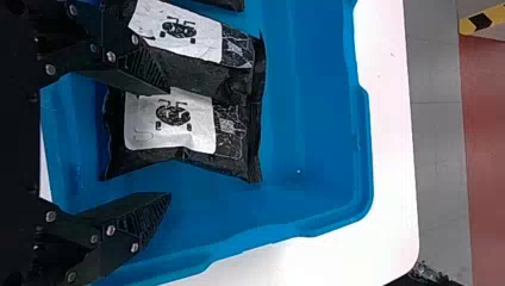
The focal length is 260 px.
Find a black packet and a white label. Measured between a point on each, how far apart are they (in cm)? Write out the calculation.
Black packet: at (174, 111), depth ≈ 18.9 cm
White label: at (175, 31), depth ≈ 19.3 cm
Gap in the image plane ≈ 6.0 cm
Depth gap = 19.3 - 18.9 = 0.4 cm
Total distance = sqrt(gap in the image plane^2 + depth gap^2) = sqrt(6.0^2 + 0.4^2) = 6.0 cm
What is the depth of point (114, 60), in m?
0.123
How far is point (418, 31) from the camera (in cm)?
160.8
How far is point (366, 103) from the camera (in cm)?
23.6
